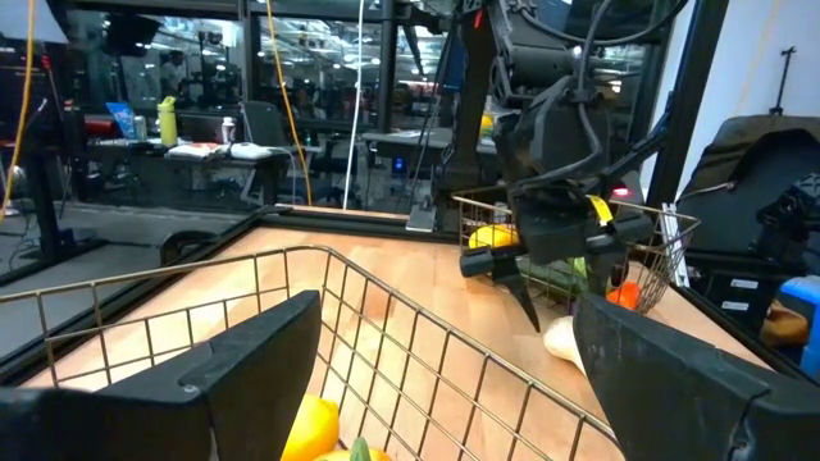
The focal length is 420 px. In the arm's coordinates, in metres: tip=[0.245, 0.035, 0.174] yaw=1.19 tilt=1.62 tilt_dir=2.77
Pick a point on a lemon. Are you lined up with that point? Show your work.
Lemon: at (314, 430)
Going straight down, the gripper lands: below the picture
Offset right in the picture: about -0.065 m
Offset up in the picture: about 0.123 m
Picture right, in the arm's axes = (cos(yaw), sin(yaw)) = (cos(1.19), sin(1.19)) = (0.372, 0.928)
Picture up, in the arm's axes = (-sin(yaw), cos(yaw)) = (-0.928, 0.372)
Move = offset right * picture right + offset up * picture up = -0.065 * (0.372, 0.928) + 0.123 * (-0.928, 0.372) = (-0.138, -0.015) m
New position = tip + move = (0.245, 0.035) + (-0.138, -0.015) = (0.107, 0.020) m
Length of the move = sqrt((-0.138)^2 + (-0.015)^2) = 0.139 m
Lined up (within 0.02 m)? 0.139 >= 0.02, so no
